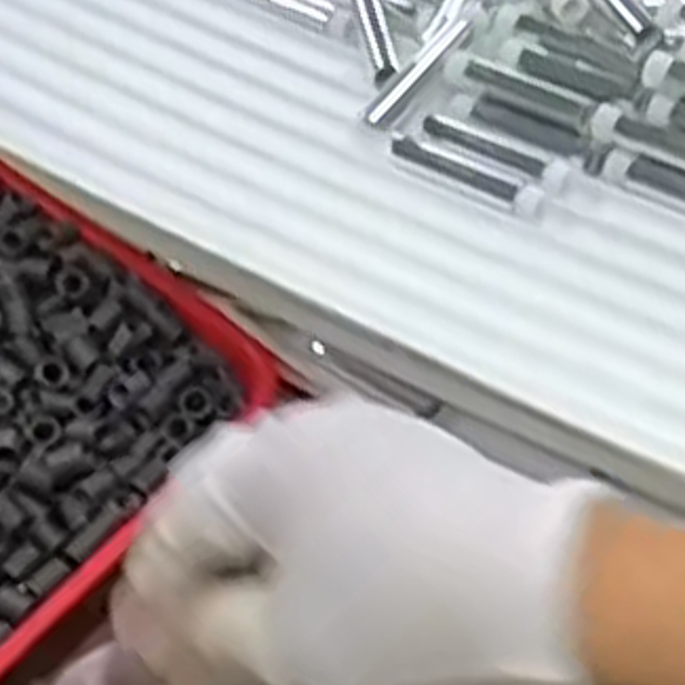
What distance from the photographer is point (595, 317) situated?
0.456 meters

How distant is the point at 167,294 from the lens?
56.5cm

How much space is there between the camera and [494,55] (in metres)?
0.536

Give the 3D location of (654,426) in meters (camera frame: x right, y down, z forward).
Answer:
(0.094, 0.025, 0.414)

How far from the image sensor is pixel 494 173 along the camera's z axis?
0.505 metres

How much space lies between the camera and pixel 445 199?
19.77 inches

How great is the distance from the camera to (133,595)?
368 millimetres

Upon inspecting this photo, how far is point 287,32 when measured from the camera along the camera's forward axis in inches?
22.78

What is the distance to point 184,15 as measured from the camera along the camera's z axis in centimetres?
59.5

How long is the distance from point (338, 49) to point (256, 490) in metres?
0.270

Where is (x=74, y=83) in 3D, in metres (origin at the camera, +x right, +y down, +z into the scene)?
(-0.104, -0.102, 0.566)

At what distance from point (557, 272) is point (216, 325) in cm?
15.0

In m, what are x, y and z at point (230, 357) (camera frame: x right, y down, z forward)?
(-0.043, 0.006, 0.552)

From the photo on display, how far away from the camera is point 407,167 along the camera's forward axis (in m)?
0.517

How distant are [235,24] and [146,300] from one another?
0.121 m
